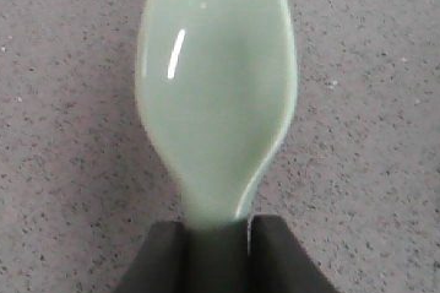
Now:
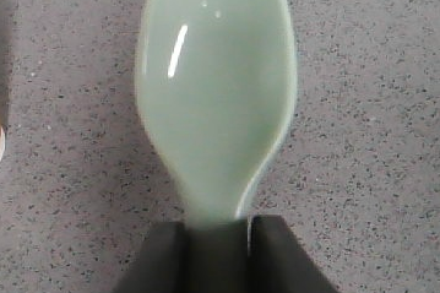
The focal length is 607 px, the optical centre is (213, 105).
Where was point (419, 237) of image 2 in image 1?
[380, 192]
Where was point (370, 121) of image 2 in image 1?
[332, 85]
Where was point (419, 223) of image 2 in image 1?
[380, 180]
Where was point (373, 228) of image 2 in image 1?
[335, 186]
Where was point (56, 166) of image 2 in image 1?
[28, 136]
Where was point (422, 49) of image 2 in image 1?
[382, 15]
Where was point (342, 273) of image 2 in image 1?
[306, 229]
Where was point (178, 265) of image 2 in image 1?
on the gripper
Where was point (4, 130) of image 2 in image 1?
out of view
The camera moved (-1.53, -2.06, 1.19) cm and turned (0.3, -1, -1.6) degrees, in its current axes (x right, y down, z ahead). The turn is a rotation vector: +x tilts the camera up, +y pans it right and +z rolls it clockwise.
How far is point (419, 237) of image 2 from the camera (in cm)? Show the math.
Match in image 1: (380, 192)
Lens distortion: small
With the camera's turn undone = (380, 192) rotated by (-0.3, 1, 1.6) degrees = (389, 200)
Shift in y = 200 - 237 = -37 px
Pixels from centre = 200 - 105 = 95 px
Depth = (focal length * move down - pixels from centre * move ahead) / shift = (607 * (-2.06) - 95 * 1.19) / (-37) = (-1250.42 - 113.05) / (-37) = -1363.47 / (-37) = 36.9 cm
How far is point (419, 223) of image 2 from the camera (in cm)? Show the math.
Match in image 1: (380, 180)
Lens distortion: small
With the camera's turn undone = (380, 180) rotated by (-0.3, 1, 1.6) degrees = (389, 188)
Shift in y = 188 - 223 = -35 px
Pixels from centre = 188 - 105 = 83 px
Depth = (focal length * move down - pixels from centre * move ahead) / shift = (607 * (-2.06) - 83 * 1.19) / (-35) = (-1250.42 - 98.77) / (-35) = -1349.19 / (-35) = 38.5 cm
